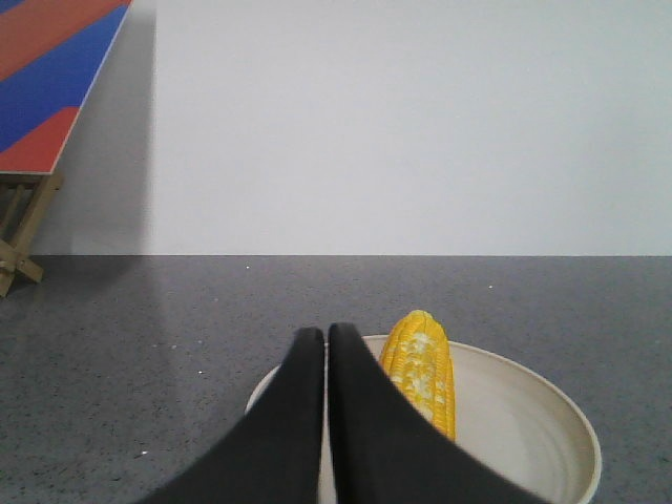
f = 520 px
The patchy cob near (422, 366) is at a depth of 302 millimeters.
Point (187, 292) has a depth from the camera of 547 millimeters.
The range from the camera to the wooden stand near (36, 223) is 573 millimeters.
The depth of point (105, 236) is 681 millimeters.
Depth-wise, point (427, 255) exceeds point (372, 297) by 133 millimeters.
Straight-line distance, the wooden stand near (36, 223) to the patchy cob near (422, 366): 470 millimeters.
